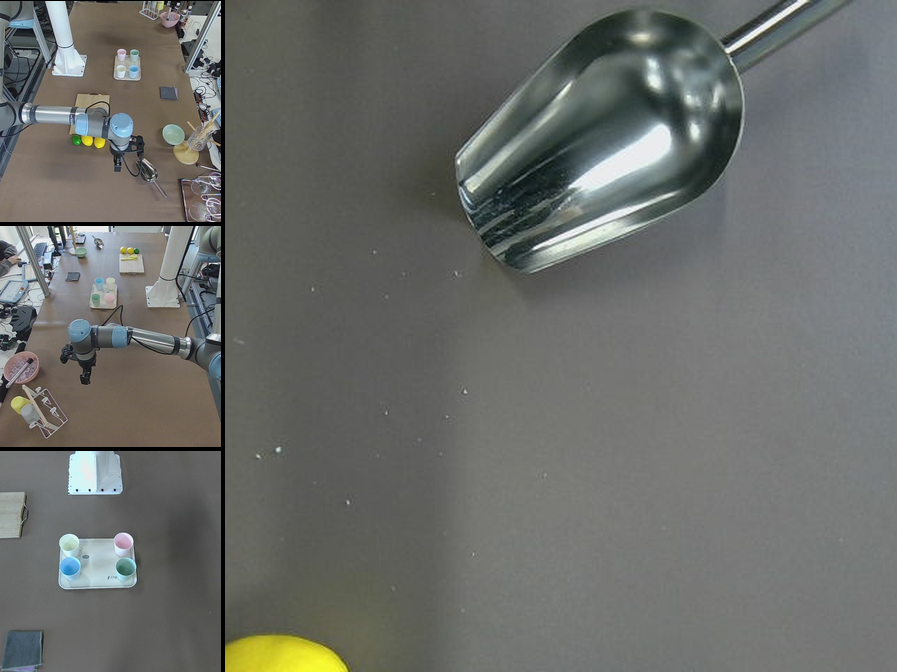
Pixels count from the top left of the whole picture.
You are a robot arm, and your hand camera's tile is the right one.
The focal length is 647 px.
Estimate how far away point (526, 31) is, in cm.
34.1
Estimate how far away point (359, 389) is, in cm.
34.2
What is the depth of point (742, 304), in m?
0.348
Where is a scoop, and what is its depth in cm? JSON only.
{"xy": [606, 140], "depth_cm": 31.7}
